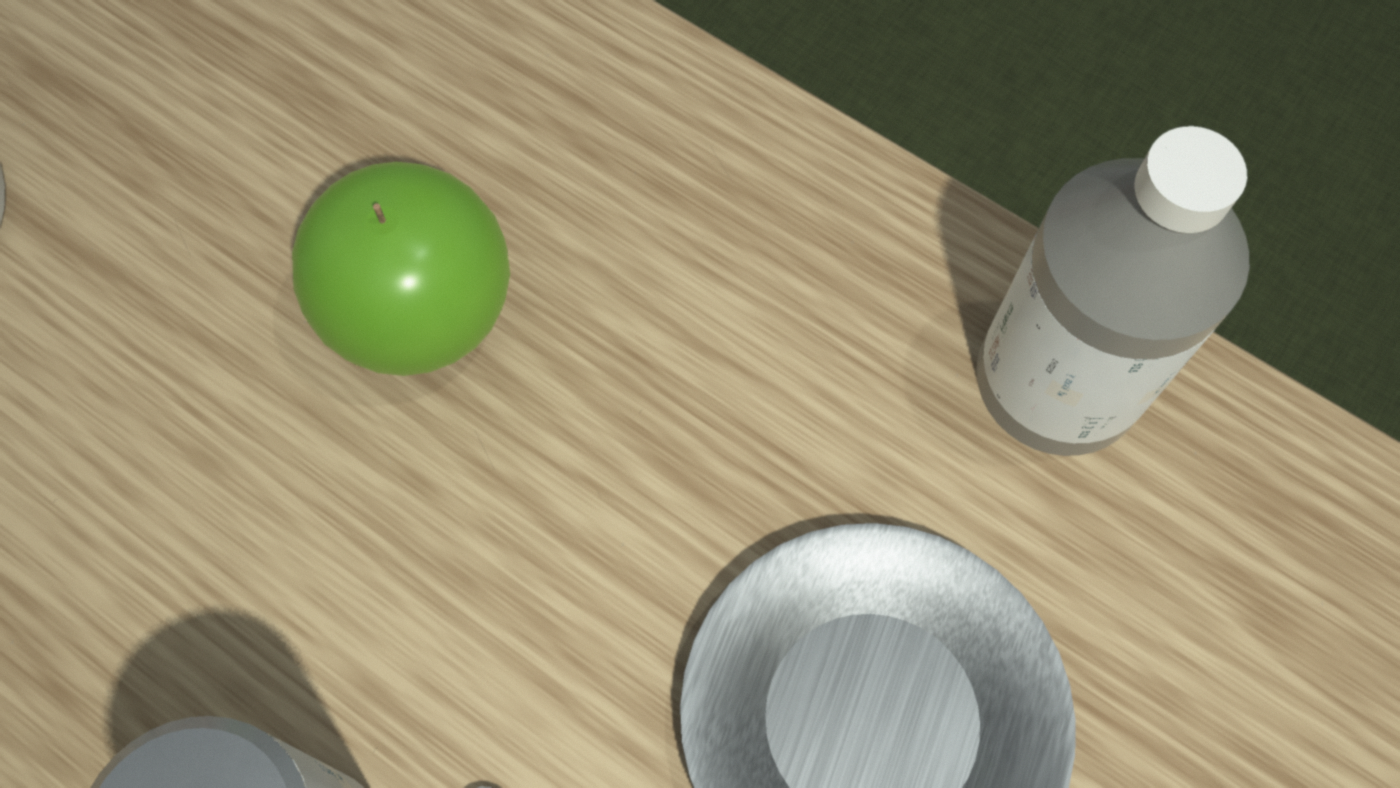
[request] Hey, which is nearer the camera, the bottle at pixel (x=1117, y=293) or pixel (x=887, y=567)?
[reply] the bottle at pixel (x=1117, y=293)
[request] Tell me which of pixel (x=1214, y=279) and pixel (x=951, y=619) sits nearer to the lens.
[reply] pixel (x=1214, y=279)
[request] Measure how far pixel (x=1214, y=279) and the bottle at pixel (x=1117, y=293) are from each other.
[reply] approximately 3.1 cm
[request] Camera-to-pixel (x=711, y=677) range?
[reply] approximately 49.9 cm
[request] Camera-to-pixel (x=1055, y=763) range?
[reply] approximately 48.7 cm
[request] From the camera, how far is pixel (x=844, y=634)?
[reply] approximately 51.7 cm
